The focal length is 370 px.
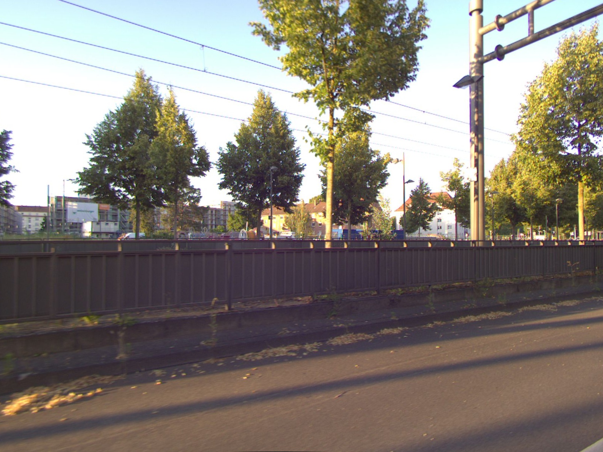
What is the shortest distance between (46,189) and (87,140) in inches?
456

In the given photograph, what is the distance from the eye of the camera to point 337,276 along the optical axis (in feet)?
20.7

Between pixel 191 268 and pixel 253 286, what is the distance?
0.98 meters

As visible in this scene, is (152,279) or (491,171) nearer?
(152,279)

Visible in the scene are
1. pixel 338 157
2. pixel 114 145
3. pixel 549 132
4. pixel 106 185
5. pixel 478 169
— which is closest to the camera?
pixel 478 169

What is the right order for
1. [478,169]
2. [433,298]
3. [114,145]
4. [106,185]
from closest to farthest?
[433,298], [478,169], [106,185], [114,145]

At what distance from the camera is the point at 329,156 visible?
684 cm

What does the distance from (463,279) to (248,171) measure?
863 inches

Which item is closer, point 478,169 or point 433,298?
point 433,298

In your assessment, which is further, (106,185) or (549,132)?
(106,185)

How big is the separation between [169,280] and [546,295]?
822cm

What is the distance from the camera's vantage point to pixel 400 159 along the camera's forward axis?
2517cm

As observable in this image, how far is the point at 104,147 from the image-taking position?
25169mm

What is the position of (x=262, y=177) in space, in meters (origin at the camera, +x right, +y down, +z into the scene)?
(-3.08, -3.64, 28.72)

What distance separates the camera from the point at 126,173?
80.4ft

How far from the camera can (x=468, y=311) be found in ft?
23.0

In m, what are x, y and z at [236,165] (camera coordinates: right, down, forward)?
(-5.11, -4.59, 28.92)

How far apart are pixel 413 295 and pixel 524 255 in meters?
4.23

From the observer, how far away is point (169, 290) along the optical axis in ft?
15.8

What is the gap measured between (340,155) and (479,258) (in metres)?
13.2

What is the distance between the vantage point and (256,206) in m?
30.5

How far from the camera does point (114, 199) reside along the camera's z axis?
25363mm

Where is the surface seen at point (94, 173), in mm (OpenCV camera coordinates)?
(-13767, -3383, 24041)
